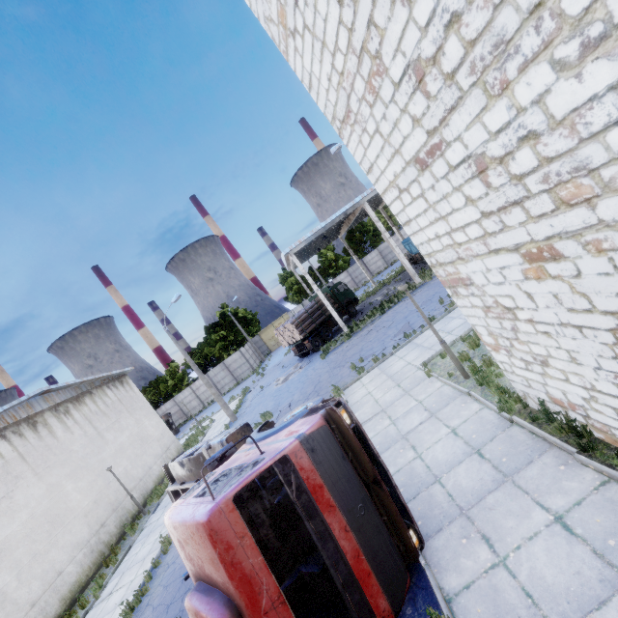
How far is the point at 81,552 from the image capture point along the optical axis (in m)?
14.0

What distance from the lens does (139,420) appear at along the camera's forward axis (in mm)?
22859

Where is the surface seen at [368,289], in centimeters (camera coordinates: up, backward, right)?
(266, -4153, 798)

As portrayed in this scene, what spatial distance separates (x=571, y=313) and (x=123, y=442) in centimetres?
2406

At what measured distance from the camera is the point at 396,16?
335cm

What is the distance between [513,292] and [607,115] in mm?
2725

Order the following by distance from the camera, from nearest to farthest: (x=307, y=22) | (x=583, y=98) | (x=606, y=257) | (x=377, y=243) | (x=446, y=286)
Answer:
(x=583, y=98)
(x=606, y=257)
(x=307, y=22)
(x=446, y=286)
(x=377, y=243)

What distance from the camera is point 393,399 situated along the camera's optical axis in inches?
421

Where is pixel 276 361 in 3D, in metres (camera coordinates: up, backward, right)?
(-6.40, -37.56, -3.93)

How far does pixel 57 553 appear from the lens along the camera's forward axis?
1320 centimetres

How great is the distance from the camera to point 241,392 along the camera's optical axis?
106 feet

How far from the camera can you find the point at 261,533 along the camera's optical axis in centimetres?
580

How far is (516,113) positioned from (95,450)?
76.0ft

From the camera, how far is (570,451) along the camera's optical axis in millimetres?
5098

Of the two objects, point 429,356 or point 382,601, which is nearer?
point 382,601

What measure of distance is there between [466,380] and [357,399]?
4795mm

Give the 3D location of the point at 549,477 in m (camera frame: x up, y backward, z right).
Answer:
(-2.75, -5.05, 3.93)

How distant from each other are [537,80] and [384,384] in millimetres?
10843

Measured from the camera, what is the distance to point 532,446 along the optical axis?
5.73 metres

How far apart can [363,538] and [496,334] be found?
4206 millimetres

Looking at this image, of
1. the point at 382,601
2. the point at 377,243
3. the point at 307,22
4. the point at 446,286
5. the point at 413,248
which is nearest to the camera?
the point at 382,601

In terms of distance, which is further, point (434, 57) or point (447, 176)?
point (447, 176)

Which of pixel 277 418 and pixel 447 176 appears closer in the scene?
pixel 447 176
